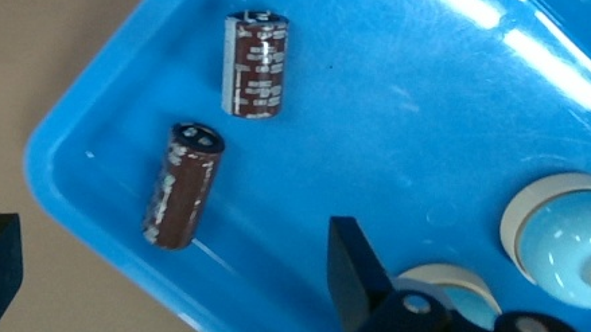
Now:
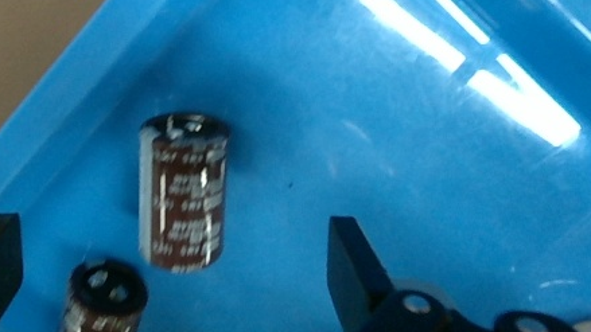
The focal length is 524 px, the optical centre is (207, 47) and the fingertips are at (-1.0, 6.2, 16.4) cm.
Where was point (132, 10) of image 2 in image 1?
out of view
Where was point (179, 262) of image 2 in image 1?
[252, 111]
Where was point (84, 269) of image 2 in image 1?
[179, 126]
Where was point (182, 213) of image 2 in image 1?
[255, 74]
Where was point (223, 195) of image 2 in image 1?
[283, 67]
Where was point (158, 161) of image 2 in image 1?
[239, 37]
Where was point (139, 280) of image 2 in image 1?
[217, 135]
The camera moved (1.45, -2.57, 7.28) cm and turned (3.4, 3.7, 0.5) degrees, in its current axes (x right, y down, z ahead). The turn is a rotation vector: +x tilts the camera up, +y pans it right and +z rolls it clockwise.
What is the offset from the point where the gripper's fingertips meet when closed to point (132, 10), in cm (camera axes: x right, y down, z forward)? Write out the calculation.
Same point in image 1: out of view, so can't triangulate
Depth ≈ 15.1 cm
Right of the camera = (x - centre x) × depth / focal length = (132 - 207) × 15.1 / 524 = -2.2 cm
Down from the camera = (y - centre y) × depth / focal length = (10 - 47) × 15.1 / 524 = -1.1 cm
From the fingertips = (right, down, depth) - fingertips = (-2.2, -1.1, 15.1) - (-1.0, 6.2, 16.4) = (-1.2, -7.3, -1.3) cm
If I closed now, would that point be between the fingertips? no
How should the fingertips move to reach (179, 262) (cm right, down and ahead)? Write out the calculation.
Same point in image 1: (252, 111)
Lens distortion: small
Corrected for the turn = (252, 111) rotated by (-3.4, -3.7, -0.5) degrees = (219, 142)
Disparity in y = 142 - 262 = -120 px
Pixels from centre = 142 - 47 = 95 px
Depth = (focal length × move down - pixels from centre × move ahead) / disparity = (524 × (-2.57) - 95 × 7.28) / (-120) = (-1346.68 - 691.6) / (-120) = -2038.28 / (-120) = 17.0 cm
Right of the camera = (x - centre x) × depth / focal length = (179 - 207) × 17.0 / 524 = -0.9 cm
Down from the camera = (y - centre y) × depth / focal length = (262 - 47) × 17.0 / 524 = 7.0 cm
From the fingertips = (right, down, depth) - fingertips = (-0.9, 7.0, 17.0) - (-1.0, 6.2, 16.4) = (0.1, 0.8, 0.6) cm
If I closed now, would that point be between the fingertips? maybe
